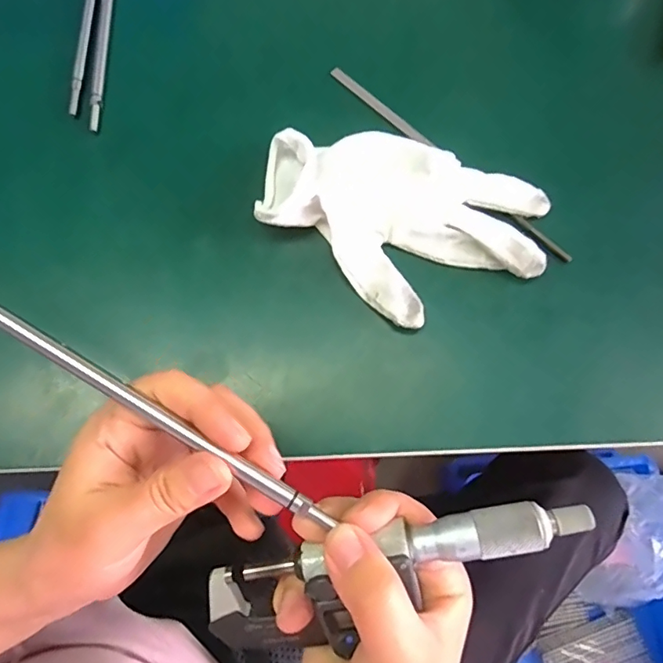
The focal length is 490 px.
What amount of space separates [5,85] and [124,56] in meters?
0.094

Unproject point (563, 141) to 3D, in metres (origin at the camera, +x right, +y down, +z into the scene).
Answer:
(0.176, -0.144, 0.370)

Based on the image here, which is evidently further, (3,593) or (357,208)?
(357,208)

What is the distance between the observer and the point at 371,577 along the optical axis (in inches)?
6.76

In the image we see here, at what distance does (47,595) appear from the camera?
0.195m

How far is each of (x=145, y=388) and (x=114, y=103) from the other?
0.782 ft

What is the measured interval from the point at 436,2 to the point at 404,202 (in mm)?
194

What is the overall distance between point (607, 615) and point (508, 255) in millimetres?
762

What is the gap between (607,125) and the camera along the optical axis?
358mm

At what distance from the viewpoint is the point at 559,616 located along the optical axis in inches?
30.47

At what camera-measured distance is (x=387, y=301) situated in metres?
0.281

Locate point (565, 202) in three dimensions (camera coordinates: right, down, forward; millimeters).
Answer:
(176, -97, 367)

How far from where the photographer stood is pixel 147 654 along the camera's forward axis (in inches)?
12.18

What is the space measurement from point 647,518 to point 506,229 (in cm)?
57.1

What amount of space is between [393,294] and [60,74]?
0.926 feet

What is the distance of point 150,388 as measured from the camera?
0.652ft

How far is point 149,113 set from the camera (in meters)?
0.349

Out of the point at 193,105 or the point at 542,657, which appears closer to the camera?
the point at 193,105

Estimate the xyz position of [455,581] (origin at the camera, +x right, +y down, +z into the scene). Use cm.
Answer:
(5.3, 10.6, 20.6)

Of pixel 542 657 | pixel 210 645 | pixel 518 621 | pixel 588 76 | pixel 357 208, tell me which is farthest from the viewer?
pixel 542 657

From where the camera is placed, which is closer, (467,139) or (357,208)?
(357,208)

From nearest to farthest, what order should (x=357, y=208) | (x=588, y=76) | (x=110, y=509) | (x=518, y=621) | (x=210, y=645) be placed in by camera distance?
(x=110, y=509) → (x=357, y=208) → (x=210, y=645) → (x=588, y=76) → (x=518, y=621)

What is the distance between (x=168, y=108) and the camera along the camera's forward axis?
359mm
